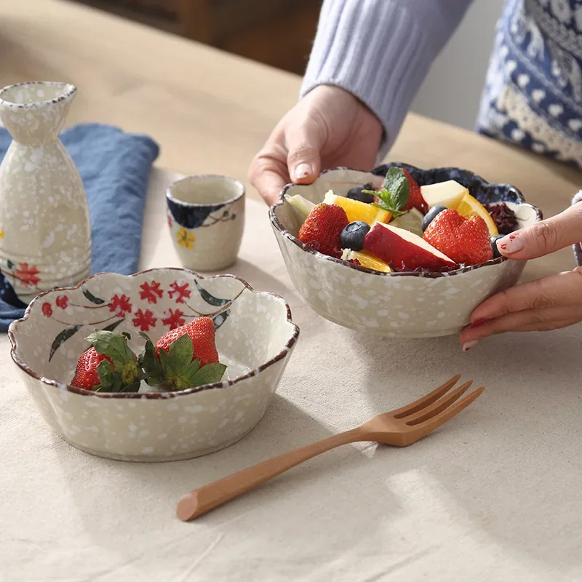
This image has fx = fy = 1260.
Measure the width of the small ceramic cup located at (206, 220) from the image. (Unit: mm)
Width-wise, the small ceramic cup located at (206, 220) comes in at 53 mm.

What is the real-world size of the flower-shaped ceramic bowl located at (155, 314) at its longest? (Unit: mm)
The overall length of the flower-shaped ceramic bowl located at (155, 314) works out to 156 mm.

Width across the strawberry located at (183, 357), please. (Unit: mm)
The true width of the strawberry located at (183, 357) is 34 mm.

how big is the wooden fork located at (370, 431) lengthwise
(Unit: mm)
Measured end to end, the wooden fork located at (370, 431) is approximately 183 mm.

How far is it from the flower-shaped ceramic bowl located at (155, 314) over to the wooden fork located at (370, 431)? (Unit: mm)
Straight-line distance, the flower-shaped ceramic bowl located at (155, 314) to the wooden fork located at (370, 431): 160 mm.

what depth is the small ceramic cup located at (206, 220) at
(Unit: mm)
The depth of the small ceramic cup located at (206, 220) is 872 mm.

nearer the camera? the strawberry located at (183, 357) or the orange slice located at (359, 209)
Of the strawberry located at (183, 357) and the orange slice located at (359, 209), nearest the camera position is the strawberry.

